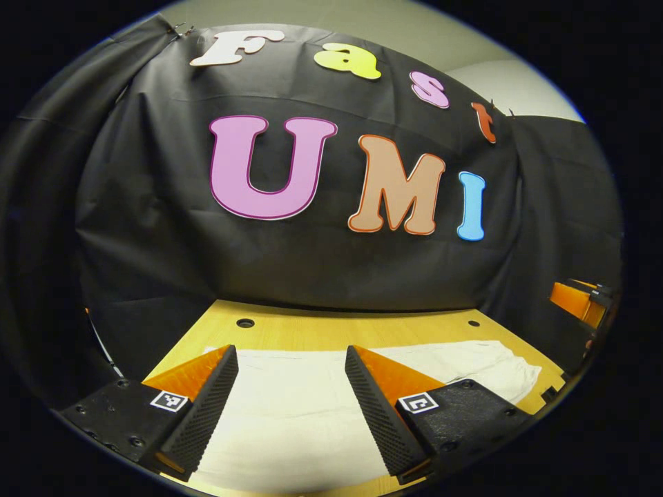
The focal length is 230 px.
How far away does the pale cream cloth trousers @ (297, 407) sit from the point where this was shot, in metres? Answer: 0.308 m
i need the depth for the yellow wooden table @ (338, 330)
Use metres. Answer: 0.653 m
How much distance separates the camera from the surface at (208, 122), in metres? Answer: 0.484 m
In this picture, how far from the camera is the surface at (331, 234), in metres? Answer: 0.637 m
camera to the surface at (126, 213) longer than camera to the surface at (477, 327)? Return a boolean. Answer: false
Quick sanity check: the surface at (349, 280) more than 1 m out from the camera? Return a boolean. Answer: false
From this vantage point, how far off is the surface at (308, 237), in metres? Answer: 0.631 m
